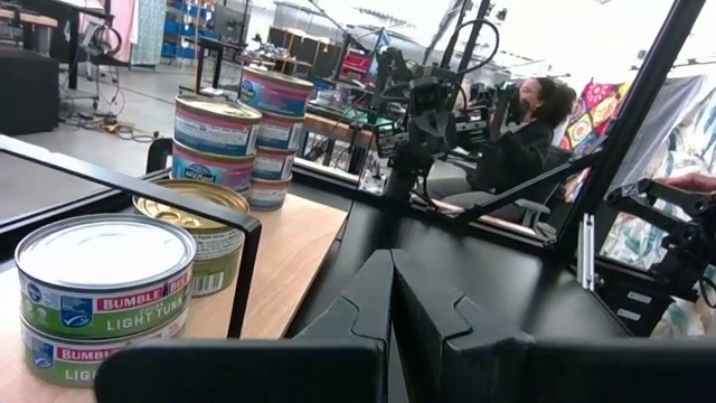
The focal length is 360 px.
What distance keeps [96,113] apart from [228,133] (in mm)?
4237

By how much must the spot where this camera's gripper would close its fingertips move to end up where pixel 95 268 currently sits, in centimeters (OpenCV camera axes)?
(-14.9, 1.4, 7.9)

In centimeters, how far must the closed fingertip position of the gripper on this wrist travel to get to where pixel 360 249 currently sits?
43.9

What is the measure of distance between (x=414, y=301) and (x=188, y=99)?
37.9 centimetres

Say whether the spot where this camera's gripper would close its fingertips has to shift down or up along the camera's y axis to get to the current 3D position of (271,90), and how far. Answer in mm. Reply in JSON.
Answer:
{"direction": "up", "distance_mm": 153}

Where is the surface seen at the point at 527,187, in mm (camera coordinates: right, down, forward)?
(333, -35, 719)

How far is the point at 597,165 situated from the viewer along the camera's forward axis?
68.6cm

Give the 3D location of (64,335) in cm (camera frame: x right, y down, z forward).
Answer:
(-15.0, 6.6, 18.1)

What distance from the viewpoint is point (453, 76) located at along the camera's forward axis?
1.932 ft

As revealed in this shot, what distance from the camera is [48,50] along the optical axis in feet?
11.705

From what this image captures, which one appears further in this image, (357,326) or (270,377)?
(357,326)

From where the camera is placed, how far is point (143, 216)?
0.244 metres

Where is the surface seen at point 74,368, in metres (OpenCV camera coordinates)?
(-0.150, 0.086, 0.188)

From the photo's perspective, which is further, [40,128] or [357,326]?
[40,128]

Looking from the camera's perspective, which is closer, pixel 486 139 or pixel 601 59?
pixel 486 139

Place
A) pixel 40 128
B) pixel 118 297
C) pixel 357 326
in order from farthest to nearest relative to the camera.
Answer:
1. pixel 40 128
2. pixel 118 297
3. pixel 357 326

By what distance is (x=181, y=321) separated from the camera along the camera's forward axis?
22.6 centimetres

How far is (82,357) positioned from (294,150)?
1.066ft

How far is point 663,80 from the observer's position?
2.065ft

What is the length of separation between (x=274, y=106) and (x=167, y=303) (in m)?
0.281

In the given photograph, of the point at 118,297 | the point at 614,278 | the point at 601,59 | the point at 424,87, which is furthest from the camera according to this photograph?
the point at 601,59

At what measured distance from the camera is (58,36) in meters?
3.657

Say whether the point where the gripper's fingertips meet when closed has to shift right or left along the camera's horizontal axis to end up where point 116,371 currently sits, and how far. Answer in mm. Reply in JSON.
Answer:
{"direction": "left", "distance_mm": 33}

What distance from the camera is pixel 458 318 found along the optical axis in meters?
0.065

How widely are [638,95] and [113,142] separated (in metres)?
3.709

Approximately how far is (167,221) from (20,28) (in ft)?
14.596

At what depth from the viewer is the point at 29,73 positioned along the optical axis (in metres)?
2.763
